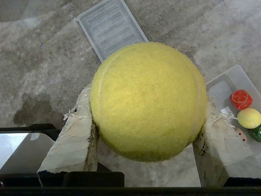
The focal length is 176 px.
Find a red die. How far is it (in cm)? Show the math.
Location: (241, 99)
Opposite edges: (235, 91), (247, 107)
Apparent size = √((247 − 235)² + (107 − 91)²) = 20 px
Actual size ≈ 6.3 cm
Depth = focal length × actual size / apparent size = 176 × 6.3 / 20 = 55.4 cm
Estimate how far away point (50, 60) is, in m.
0.66
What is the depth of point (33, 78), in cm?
66.0
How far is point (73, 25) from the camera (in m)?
0.66
